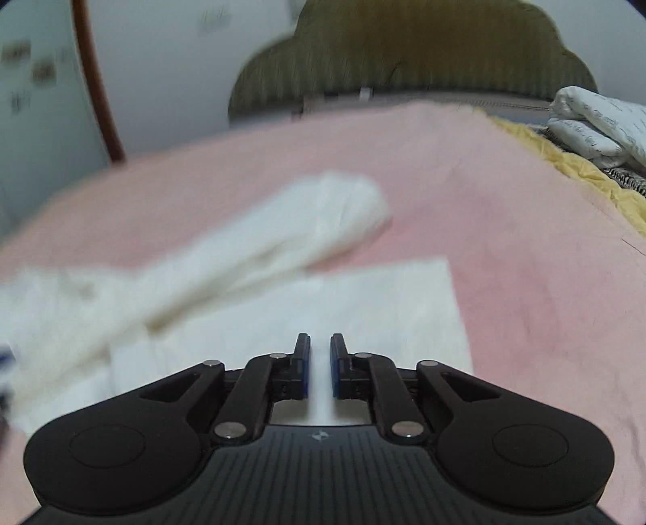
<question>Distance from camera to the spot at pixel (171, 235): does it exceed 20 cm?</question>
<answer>Yes.</answer>
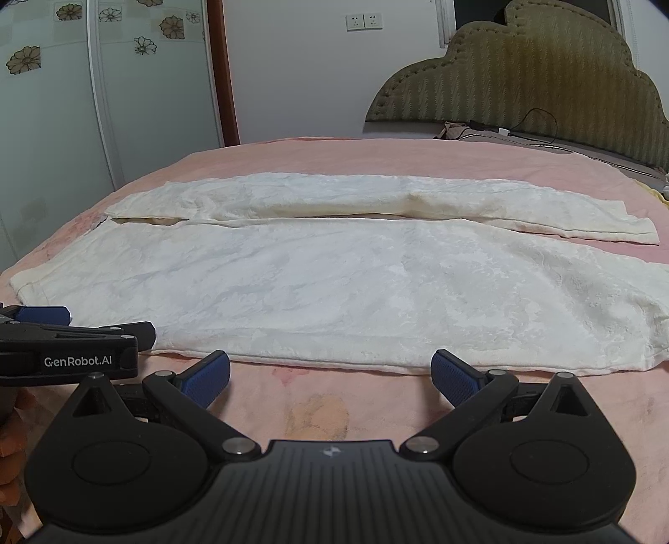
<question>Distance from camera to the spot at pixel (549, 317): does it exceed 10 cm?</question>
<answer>Yes.</answer>
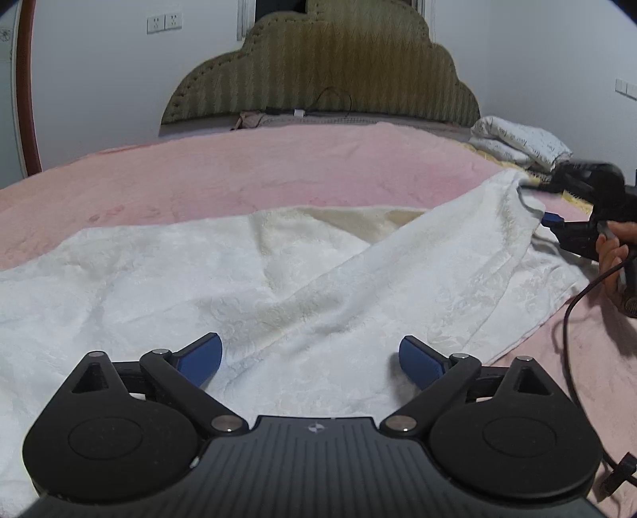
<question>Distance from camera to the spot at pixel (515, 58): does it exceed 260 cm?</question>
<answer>No.</answer>
